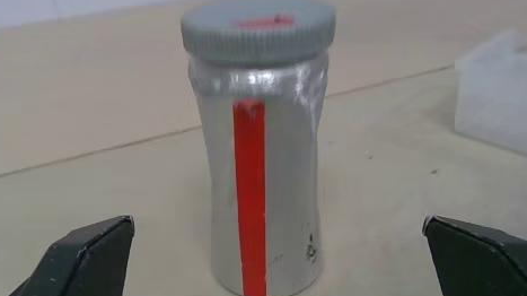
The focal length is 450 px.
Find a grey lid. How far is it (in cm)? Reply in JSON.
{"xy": [246, 29], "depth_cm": 12.8}
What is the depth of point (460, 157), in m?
0.269
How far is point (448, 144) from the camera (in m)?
0.283
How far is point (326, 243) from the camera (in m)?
0.214
